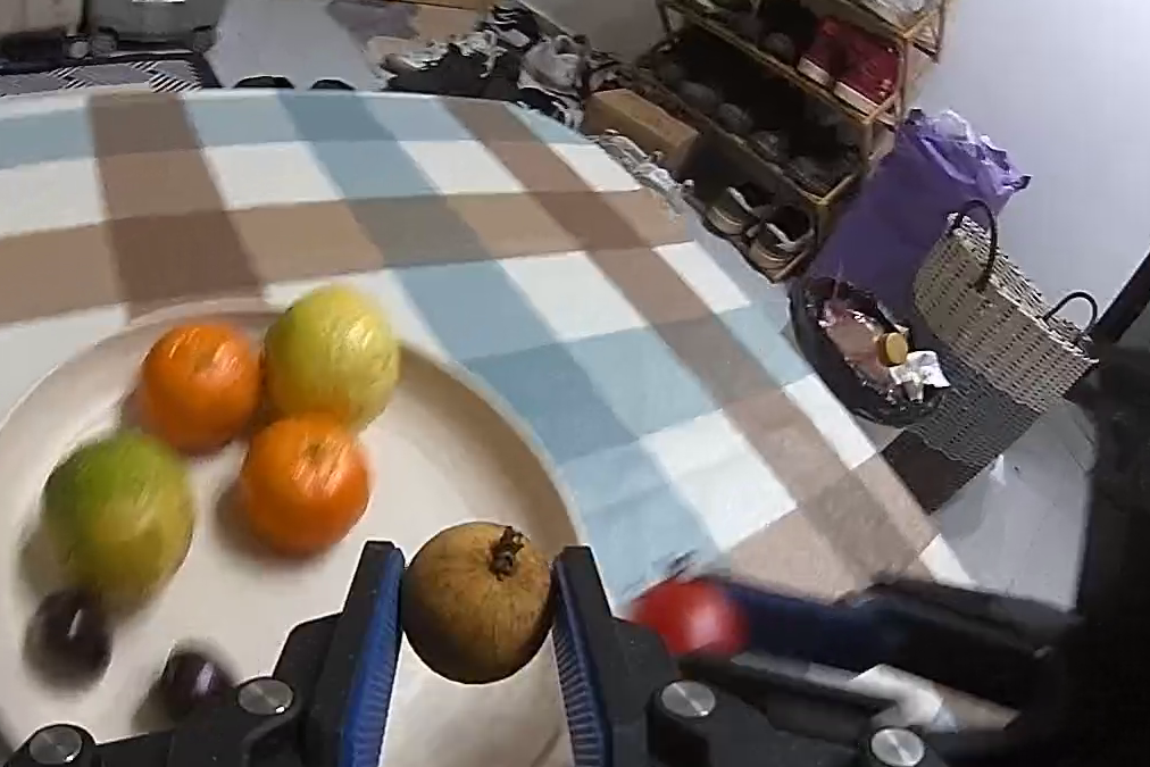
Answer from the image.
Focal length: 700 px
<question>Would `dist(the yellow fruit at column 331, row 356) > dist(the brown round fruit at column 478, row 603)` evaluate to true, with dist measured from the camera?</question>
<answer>Yes</answer>
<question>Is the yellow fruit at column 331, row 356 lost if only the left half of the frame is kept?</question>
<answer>No</answer>
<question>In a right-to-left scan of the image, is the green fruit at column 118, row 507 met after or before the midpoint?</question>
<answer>After</answer>
